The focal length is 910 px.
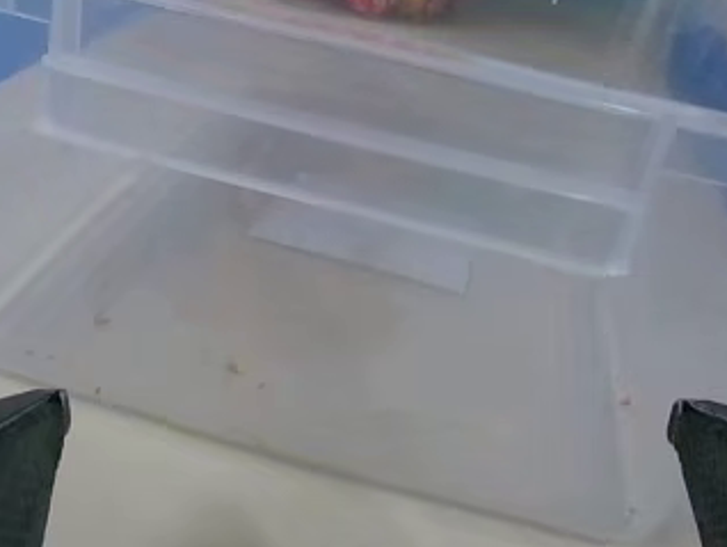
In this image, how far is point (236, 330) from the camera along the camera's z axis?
16.3 cm

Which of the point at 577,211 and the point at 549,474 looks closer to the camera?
the point at 577,211

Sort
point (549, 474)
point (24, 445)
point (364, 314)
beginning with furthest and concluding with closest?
point (364, 314)
point (549, 474)
point (24, 445)

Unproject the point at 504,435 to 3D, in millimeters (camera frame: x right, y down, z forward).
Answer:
(23, 28, 152)

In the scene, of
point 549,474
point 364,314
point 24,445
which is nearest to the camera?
point 24,445

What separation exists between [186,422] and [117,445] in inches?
0.48

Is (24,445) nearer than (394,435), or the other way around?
(24,445)

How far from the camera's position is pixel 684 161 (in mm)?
105

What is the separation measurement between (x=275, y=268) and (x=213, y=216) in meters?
0.024

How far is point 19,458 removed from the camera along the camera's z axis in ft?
0.278

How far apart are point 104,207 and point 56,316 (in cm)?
4.1

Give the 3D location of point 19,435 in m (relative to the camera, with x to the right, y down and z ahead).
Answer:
(-0.034, 0.016, 0.085)

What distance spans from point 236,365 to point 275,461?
2.4 centimetres

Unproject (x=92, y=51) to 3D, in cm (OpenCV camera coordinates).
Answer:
(-3.4, -2.8, 11.4)

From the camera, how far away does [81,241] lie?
17.8 cm

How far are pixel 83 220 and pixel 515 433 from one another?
0.319 feet

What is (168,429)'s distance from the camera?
13.7 centimetres

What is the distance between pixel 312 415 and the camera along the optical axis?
5.78 inches

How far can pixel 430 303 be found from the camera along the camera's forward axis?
7.33 inches

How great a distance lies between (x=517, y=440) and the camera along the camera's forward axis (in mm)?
152

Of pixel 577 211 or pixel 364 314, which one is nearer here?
pixel 577 211

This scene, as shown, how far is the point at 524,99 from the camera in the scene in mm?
107

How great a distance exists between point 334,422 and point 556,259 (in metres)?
0.054
